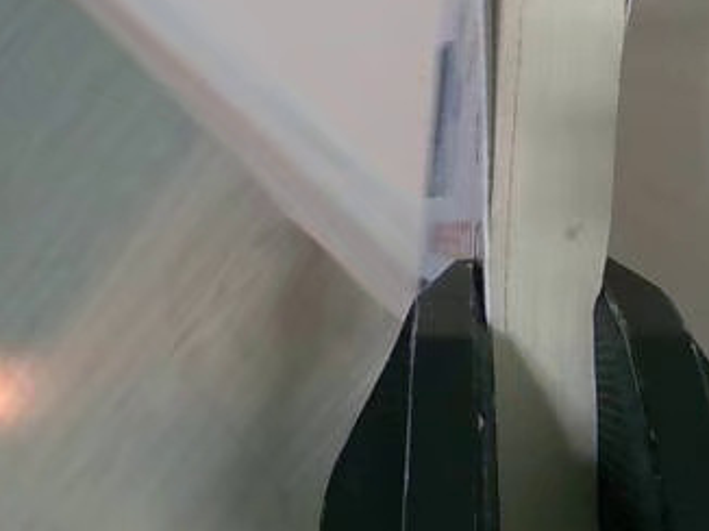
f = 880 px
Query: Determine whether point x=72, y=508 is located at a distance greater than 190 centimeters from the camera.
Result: no
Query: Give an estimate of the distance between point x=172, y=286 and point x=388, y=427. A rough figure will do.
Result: distance from point x=172, y=286 to point x=388, y=427 is roughly 83 centimeters
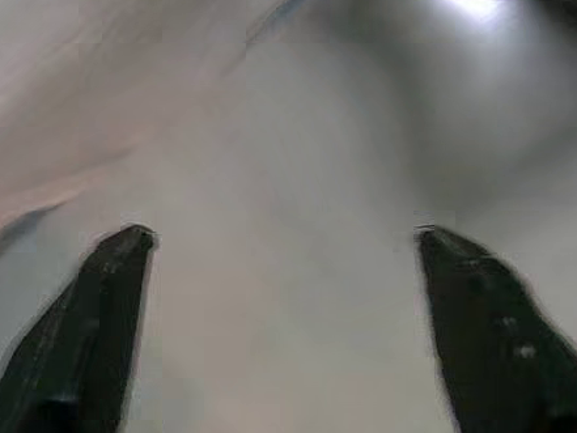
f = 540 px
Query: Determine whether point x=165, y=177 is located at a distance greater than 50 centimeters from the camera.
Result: yes
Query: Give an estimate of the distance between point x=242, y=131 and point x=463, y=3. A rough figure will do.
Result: distance from point x=242, y=131 to point x=463, y=3 is roughly 32 centimeters
